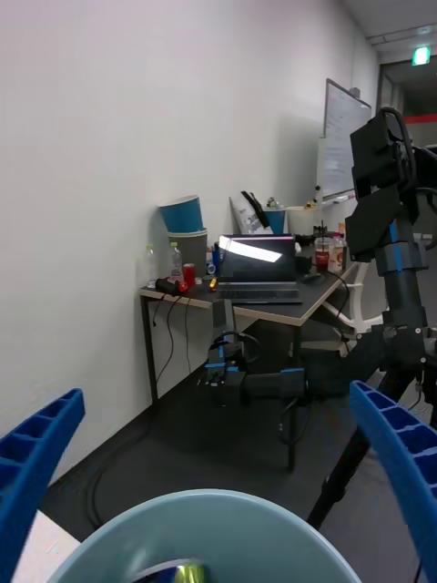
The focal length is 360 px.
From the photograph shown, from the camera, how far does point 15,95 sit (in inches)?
43.67

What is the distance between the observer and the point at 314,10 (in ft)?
9.942

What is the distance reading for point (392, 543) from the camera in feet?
3.989

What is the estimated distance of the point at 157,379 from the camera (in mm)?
1914

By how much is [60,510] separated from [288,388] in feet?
4.545

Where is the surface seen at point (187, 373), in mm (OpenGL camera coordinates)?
(-166, -470, -2133)

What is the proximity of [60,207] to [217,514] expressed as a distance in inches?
50.96

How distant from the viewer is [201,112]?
6.265 ft

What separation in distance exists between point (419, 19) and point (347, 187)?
266.3 centimetres

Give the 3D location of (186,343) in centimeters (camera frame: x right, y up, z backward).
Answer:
(-16.7, -28.8, -207.9)

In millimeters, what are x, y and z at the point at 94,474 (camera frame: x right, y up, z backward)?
(-514, -766, -1507)

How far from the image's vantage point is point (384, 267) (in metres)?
0.353

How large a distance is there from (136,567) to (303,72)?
11.626 ft

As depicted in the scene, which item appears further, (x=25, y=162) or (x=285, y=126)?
(x=285, y=126)

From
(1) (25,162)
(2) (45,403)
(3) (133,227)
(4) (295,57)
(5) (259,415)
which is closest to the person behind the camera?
(1) (25,162)

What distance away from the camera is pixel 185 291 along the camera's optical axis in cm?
157.0

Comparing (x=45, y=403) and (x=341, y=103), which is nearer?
(x=45, y=403)

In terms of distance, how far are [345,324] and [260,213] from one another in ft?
3.033

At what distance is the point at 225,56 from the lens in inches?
79.45

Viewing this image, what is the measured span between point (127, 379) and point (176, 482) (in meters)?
0.518

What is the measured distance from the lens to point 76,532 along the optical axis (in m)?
1.267

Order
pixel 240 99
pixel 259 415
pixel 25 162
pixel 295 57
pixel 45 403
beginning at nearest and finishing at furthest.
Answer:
pixel 25 162
pixel 45 403
pixel 259 415
pixel 240 99
pixel 295 57

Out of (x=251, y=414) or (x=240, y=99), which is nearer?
(x=251, y=414)
